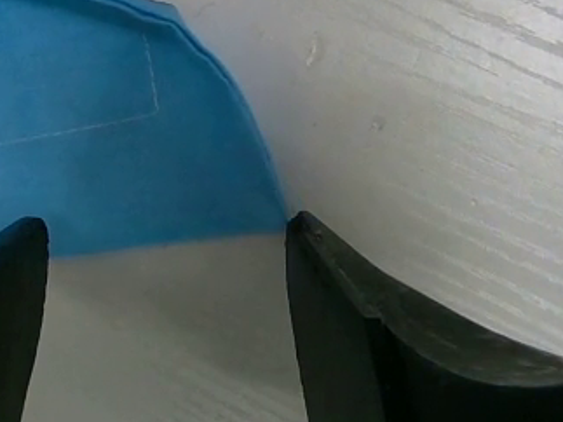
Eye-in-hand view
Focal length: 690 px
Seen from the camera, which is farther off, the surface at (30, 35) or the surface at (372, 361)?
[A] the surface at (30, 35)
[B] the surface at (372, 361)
A
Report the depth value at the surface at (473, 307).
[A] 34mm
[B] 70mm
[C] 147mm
C
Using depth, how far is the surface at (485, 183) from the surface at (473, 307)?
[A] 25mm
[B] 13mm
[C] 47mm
A
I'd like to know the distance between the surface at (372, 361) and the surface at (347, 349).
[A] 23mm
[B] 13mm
B
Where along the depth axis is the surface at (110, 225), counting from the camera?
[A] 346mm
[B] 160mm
B
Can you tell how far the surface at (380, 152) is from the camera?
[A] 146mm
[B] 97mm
A
